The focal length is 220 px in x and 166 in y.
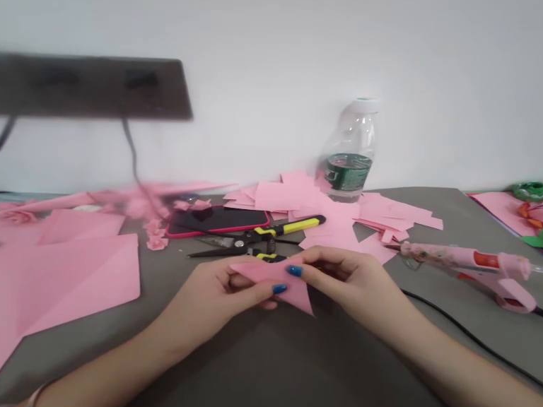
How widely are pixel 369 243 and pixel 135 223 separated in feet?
1.110

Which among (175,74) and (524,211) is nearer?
(175,74)

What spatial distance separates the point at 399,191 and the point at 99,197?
1.731ft

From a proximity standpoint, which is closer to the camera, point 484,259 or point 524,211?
point 484,259

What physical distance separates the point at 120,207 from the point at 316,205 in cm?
30.7

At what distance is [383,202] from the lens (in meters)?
0.398

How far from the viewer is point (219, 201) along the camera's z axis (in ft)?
1.345

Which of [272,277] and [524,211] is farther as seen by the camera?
[524,211]

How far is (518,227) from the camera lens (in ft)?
1.257

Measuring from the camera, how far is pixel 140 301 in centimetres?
25.1

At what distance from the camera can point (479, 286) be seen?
10.96 inches

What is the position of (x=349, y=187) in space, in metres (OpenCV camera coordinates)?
(0.116, -0.032, 0.331)

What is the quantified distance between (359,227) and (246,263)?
7.97 inches

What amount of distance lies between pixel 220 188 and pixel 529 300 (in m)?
0.421

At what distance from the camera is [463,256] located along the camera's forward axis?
0.785 feet

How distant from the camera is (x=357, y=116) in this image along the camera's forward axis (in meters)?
0.262

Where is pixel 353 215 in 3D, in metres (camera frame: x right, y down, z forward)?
(0.127, 0.022, 0.351)

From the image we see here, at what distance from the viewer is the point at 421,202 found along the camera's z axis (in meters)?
0.408

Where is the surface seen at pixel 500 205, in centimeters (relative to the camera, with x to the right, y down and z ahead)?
(42.4, 0.2, 42.4)

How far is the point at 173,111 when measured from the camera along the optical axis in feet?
0.847

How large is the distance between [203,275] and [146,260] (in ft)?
0.385
